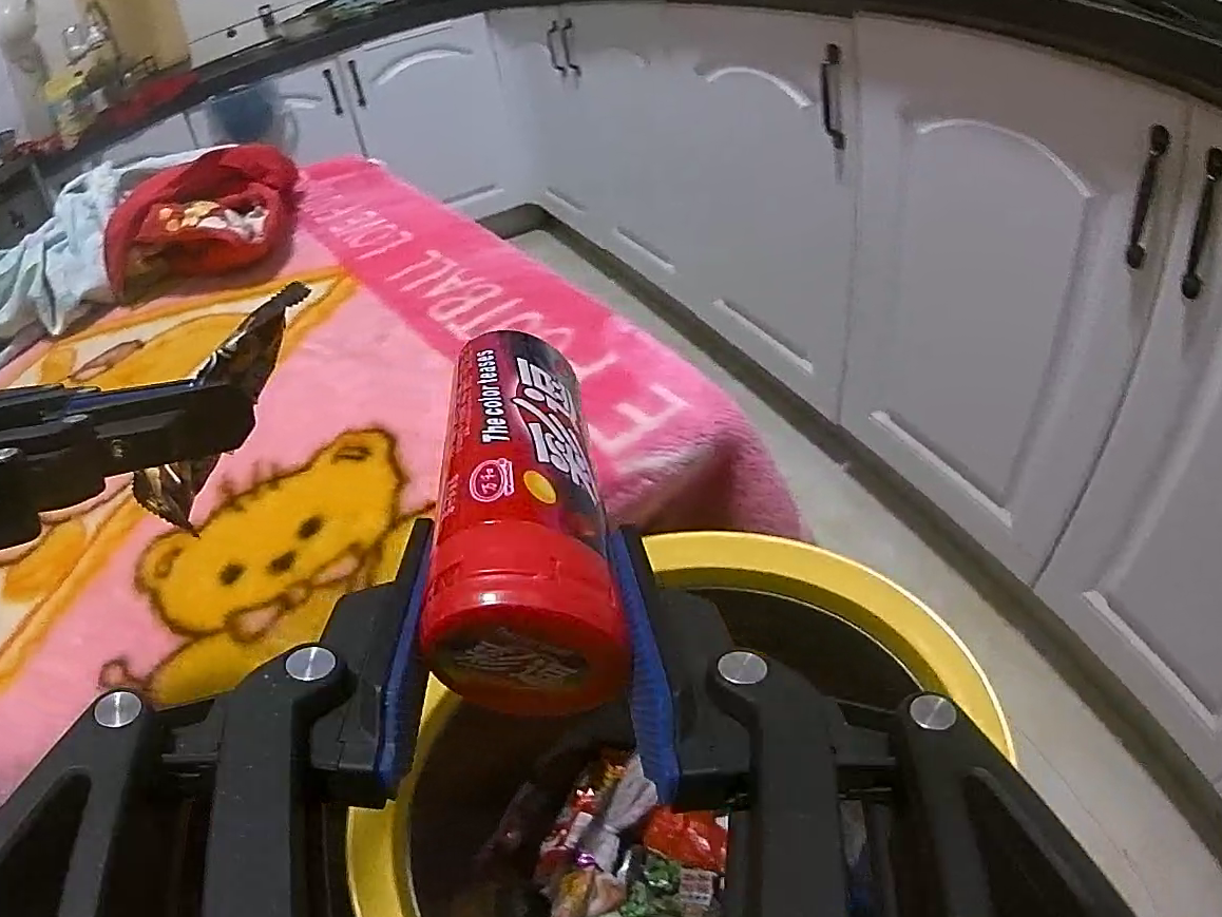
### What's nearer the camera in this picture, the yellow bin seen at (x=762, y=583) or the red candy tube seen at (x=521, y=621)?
red candy tube

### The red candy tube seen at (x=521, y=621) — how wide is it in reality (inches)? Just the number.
1.1

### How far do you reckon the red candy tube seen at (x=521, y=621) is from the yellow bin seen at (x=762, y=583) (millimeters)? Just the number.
238

